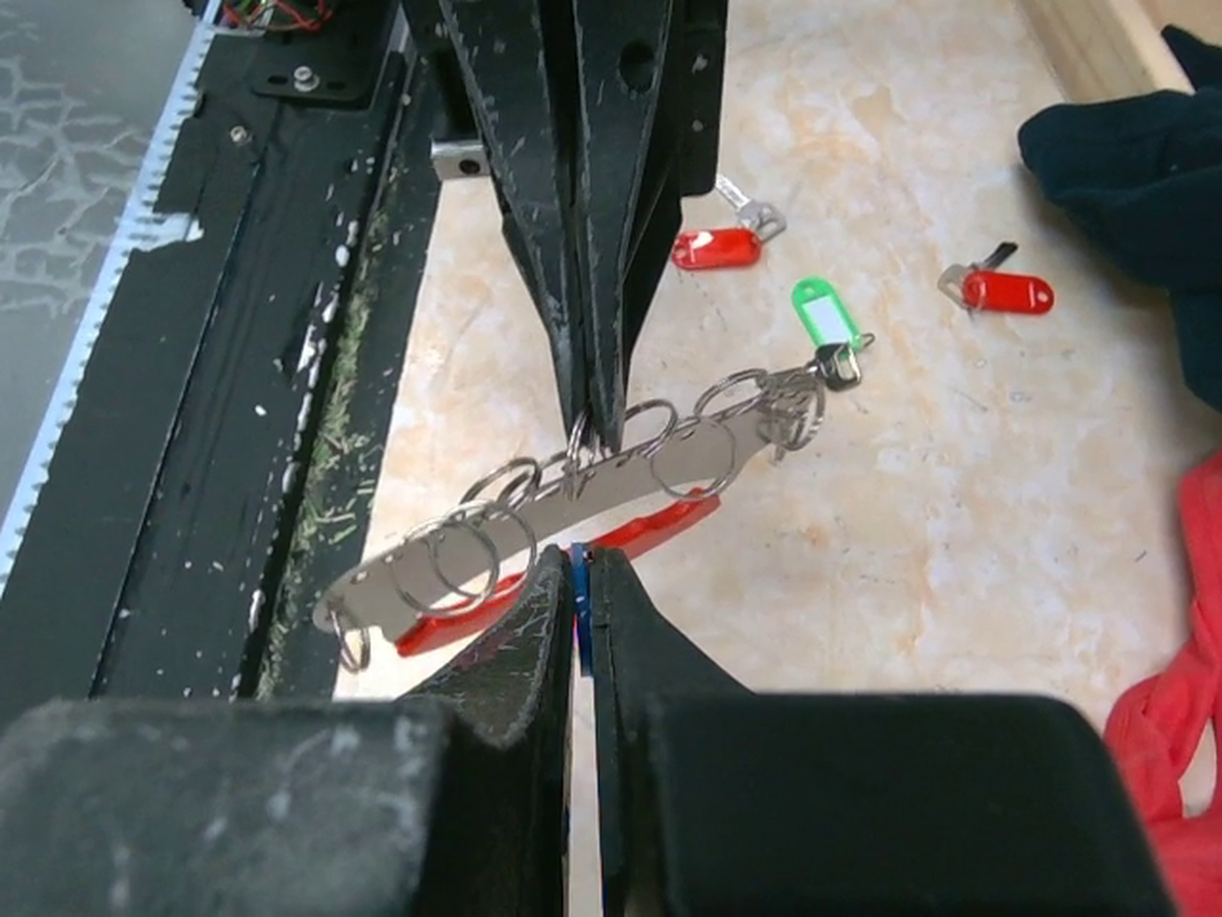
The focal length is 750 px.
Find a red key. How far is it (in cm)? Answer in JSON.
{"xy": [990, 291], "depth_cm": 38.4}
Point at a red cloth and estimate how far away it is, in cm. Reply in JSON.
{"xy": [1156, 725], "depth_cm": 30.4}
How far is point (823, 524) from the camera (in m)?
0.349
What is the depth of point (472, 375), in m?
0.375
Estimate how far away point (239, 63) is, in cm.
43.6
